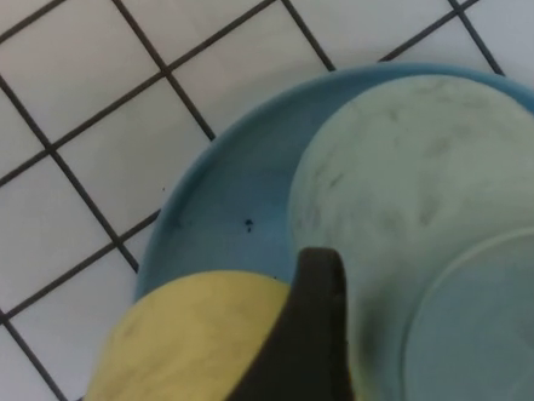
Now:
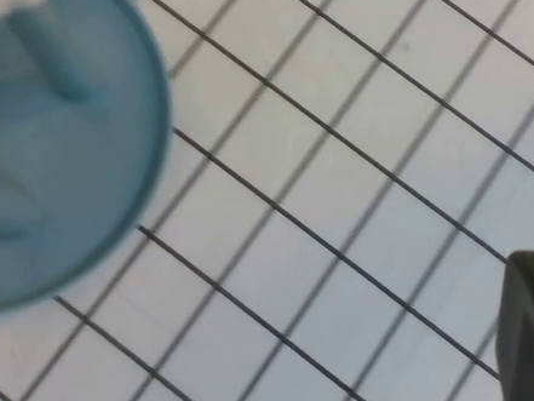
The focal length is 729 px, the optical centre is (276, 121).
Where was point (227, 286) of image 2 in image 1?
out of view
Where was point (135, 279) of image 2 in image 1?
out of view
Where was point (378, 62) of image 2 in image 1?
out of view
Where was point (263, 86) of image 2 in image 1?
out of view
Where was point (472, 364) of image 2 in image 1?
out of view
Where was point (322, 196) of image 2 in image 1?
out of view
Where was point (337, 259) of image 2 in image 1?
out of view
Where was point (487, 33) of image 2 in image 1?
out of view
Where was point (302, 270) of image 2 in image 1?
out of view
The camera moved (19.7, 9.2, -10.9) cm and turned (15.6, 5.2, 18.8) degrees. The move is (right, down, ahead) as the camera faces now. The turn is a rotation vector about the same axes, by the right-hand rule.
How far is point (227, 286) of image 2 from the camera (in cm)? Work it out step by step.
In image 1: out of view, so can't triangulate
Depth ≈ 35.8 cm
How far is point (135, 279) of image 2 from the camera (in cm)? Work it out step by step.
In image 1: out of view, so can't triangulate
Depth ≈ 35.6 cm
